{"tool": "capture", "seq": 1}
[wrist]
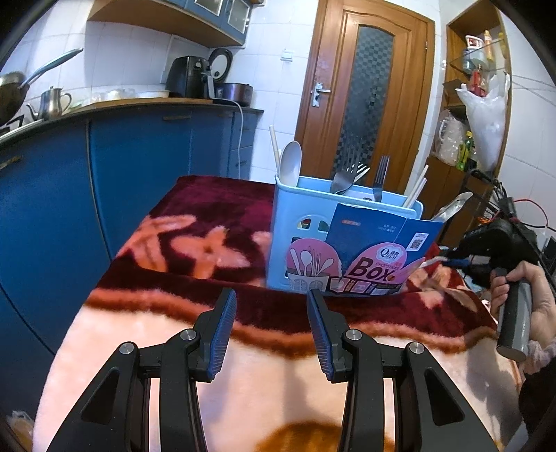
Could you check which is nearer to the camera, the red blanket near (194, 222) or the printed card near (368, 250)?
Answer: printed card
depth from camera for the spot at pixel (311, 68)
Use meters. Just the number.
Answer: 1.082
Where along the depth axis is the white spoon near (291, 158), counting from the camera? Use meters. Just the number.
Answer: 0.210
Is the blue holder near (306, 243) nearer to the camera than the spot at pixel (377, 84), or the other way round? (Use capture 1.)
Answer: blue holder near (306, 243)
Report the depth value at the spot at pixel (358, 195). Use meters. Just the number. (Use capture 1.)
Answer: 0.239
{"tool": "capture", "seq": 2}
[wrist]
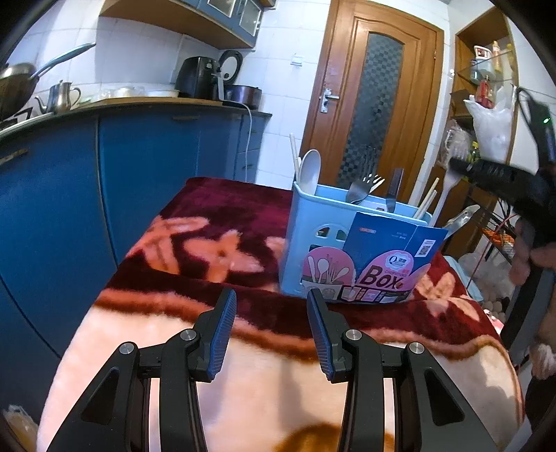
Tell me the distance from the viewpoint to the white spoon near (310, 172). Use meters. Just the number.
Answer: 0.215
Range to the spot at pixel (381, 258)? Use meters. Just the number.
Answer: 0.187
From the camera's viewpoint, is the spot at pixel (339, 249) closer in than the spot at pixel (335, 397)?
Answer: No
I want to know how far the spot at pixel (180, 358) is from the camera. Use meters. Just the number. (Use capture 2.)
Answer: 0.061
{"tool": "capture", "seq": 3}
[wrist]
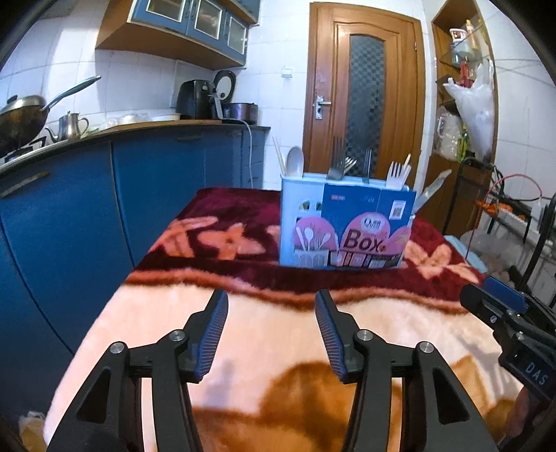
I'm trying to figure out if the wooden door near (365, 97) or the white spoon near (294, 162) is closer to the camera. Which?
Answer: white spoon
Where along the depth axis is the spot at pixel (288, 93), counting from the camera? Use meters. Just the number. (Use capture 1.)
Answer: 1.239
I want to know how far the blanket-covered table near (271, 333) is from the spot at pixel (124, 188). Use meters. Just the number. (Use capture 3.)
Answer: 0.622
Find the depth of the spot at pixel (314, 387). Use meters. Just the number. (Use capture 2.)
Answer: 0.138
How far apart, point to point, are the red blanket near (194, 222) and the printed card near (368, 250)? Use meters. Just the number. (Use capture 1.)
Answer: 0.240
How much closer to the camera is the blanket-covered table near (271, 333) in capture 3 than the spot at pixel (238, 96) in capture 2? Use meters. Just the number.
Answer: 0.952
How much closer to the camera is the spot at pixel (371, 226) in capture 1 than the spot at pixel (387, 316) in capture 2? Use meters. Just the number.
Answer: 0.043
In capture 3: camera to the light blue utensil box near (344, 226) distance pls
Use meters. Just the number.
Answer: 0.236
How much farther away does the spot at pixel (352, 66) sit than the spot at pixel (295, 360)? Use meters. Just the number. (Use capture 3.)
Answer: 0.904
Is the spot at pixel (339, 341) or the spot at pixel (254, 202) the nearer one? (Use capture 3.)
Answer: spot at pixel (339, 341)
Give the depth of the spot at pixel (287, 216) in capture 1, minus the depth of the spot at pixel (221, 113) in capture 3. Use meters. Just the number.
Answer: -0.857
